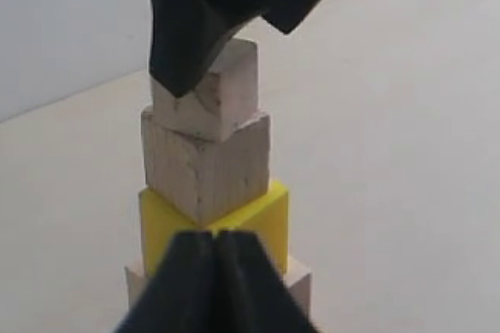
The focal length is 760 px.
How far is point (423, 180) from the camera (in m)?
0.656
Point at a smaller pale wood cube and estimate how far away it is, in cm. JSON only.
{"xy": [222, 104], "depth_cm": 36.5}
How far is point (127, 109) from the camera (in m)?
0.782
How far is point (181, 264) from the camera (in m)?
0.102
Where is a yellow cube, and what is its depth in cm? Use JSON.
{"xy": [263, 216], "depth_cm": 40.6}
